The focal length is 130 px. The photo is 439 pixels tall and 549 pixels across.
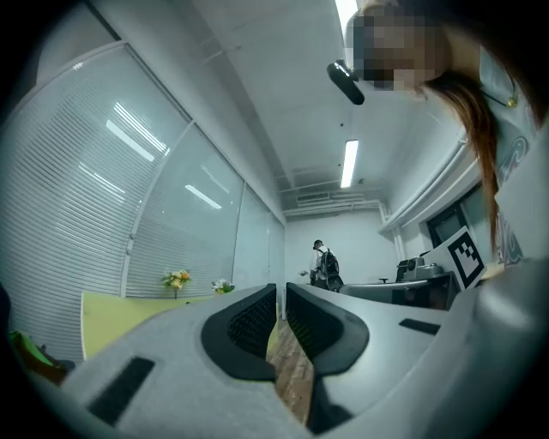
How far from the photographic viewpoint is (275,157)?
2759 mm

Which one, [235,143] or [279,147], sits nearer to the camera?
[235,143]

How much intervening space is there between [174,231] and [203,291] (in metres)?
0.587

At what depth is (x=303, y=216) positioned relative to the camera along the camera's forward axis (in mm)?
3928

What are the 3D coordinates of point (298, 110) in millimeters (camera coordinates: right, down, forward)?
(308, -1845, 1783)

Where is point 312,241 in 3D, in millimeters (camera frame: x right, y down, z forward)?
(912, 596, 3503)

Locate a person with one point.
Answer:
[323,265]

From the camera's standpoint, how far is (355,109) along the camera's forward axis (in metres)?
1.607

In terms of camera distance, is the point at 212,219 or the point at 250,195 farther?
the point at 250,195

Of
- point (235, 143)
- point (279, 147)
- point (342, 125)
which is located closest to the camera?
point (235, 143)

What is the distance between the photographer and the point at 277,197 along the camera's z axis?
3427 mm

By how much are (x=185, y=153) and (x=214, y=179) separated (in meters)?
0.412

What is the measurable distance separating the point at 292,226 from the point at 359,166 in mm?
2424

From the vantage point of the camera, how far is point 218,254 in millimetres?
1251

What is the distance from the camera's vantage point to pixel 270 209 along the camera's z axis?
2831mm

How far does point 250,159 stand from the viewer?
211.8cm

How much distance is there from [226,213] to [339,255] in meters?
2.931

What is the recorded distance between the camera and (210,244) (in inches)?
46.07
